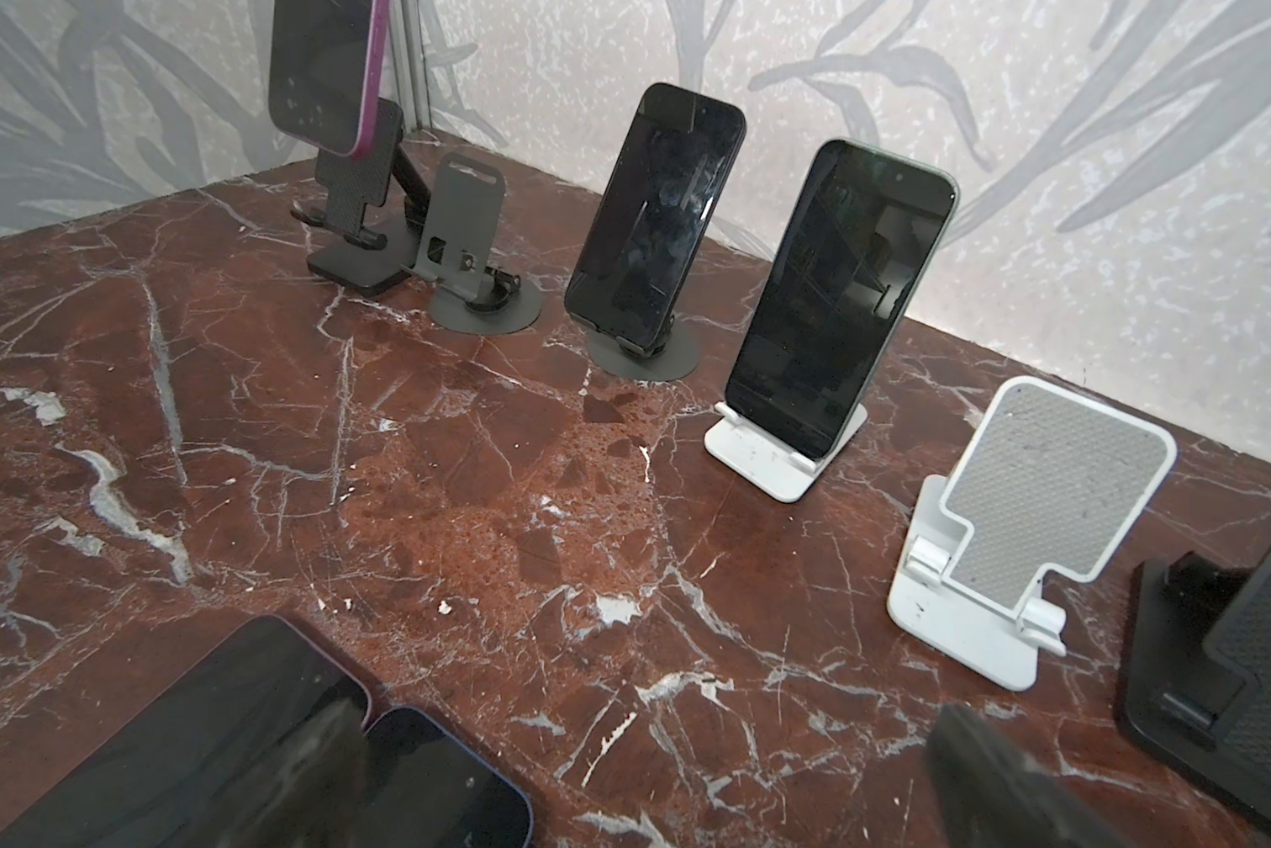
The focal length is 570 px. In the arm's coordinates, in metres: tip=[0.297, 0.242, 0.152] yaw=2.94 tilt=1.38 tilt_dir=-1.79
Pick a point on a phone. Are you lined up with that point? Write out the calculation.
Phone: pixel (319, 29)
Going straight down, the gripper lands: below the image
Gap right in the image ≈ -0.152 m
Gap up in the image ≈ 0.251 m
Image right, in the arm's axes = (cos(yaw), sin(yaw)) = (cos(2.94), sin(2.94)) = (-0.980, 0.200)
Image up, in the arm's axes = (-sin(yaw), cos(yaw)) = (-0.200, -0.980)
Move = gap right · image right + gap up · image up = -0.152 · (-0.980, 0.200) + 0.251 · (-0.200, -0.980) = (0.099, -0.276) m
Goal = tip + move = (0.297, 0.242) + (0.099, -0.276) = (0.396, -0.034) m
Length of the move = √(0.099² + (-0.276)²) = 0.293 m
Lined up (within 0.02 m)? 0.293 ≥ 0.02, so no
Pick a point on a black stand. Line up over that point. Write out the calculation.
Black stand: pixel (355, 193)
Going straight down, the gripper lands: below the image
Gap right in the image ≈ -0.209 m
Gap up in the image ≈ 0.370 m
Image right, in the arm's axes = (cos(yaw), sin(yaw)) = (cos(2.94), sin(2.94)) = (-0.980, 0.200)
Image up, in the arm's axes = (-sin(yaw), cos(yaw)) = (-0.200, -0.980)
Move = gap right · image right + gap up · image up = -0.209 · (-0.980, 0.200) + 0.370 · (-0.200, -0.980) = (0.131, -0.404) m
Goal = tip + move = (0.297, 0.242) + (0.131, -0.404) = (0.428, -0.162) m
Length of the move = √(0.131² + (-0.404)²) = 0.425 m
Lined up already (within 0.02 m)? 0.425 ≥ 0.02, so no
